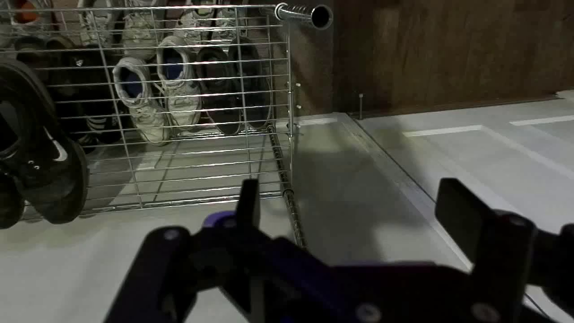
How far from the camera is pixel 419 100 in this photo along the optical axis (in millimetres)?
1373

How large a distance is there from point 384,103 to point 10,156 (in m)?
1.199

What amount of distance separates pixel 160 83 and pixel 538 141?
1182mm

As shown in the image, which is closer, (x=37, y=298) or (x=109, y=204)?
(x=37, y=298)

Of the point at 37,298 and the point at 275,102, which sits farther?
the point at 275,102

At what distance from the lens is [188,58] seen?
941 millimetres

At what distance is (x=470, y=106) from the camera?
138.1 cm

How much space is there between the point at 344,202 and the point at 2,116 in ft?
2.190

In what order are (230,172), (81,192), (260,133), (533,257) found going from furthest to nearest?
(260,133), (230,172), (81,192), (533,257)

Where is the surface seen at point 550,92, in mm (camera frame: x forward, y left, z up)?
(1459, -1158, 311)

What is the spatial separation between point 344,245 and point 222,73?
62.9 centimetres

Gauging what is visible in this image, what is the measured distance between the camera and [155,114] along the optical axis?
1015mm

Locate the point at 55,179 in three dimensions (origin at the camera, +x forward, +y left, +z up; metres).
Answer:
(0.609, 0.430, -0.030)

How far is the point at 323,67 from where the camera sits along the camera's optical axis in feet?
4.088

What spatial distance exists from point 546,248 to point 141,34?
3.462ft

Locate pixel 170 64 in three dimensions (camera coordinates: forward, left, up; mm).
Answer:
(925, 331, 277)

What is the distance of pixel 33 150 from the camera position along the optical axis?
572 mm

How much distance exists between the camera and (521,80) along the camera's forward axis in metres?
1.412

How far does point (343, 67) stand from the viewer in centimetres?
126.1

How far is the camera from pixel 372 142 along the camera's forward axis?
1.077m

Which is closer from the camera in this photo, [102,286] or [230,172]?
[102,286]

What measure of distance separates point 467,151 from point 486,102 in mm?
574

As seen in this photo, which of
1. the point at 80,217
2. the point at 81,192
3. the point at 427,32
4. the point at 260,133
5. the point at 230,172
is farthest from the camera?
the point at 427,32
